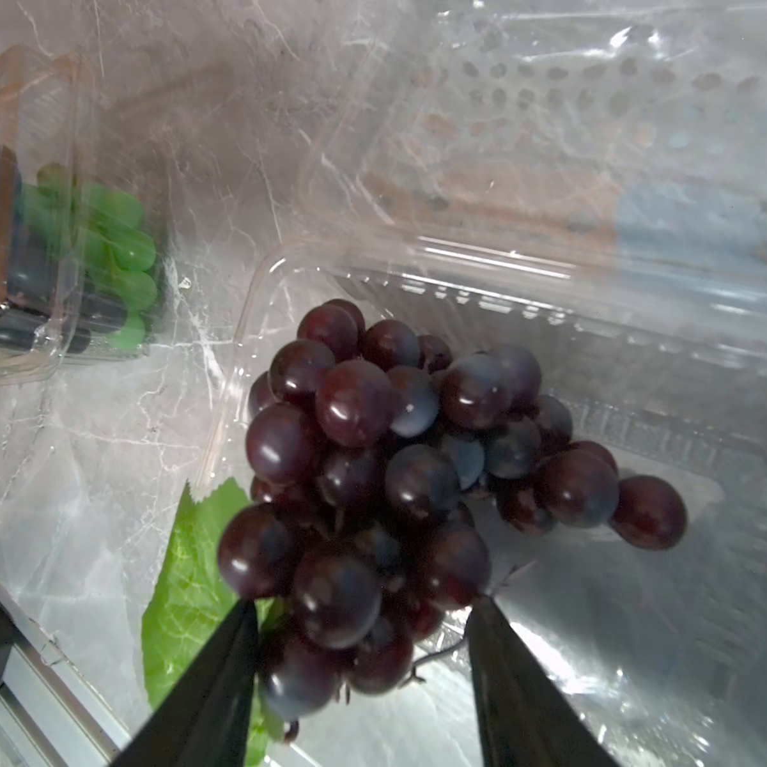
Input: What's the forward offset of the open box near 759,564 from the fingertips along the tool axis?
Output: 2.6 cm
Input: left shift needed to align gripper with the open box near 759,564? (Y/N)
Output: N
